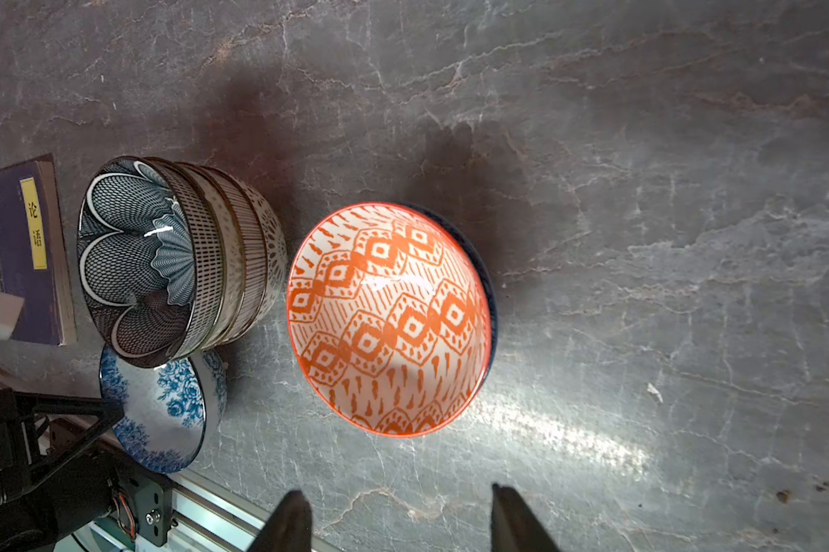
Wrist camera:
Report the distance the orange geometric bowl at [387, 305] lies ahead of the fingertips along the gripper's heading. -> Looks like 17.0 cm.
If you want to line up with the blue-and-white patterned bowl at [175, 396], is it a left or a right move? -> Hmm, left.
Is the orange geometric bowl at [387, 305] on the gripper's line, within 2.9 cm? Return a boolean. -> False
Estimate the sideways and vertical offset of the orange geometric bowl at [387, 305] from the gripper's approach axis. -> The in-plane displacement from the gripper axis to the orange geometric bowl at [387, 305] amounts to 0.6 cm left and 4.7 cm down.
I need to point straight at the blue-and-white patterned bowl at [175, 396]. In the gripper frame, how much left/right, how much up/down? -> It's 20.1 cm left and 17.3 cm down in the gripper's frame.
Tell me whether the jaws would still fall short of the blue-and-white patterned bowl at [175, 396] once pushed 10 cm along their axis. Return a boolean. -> True
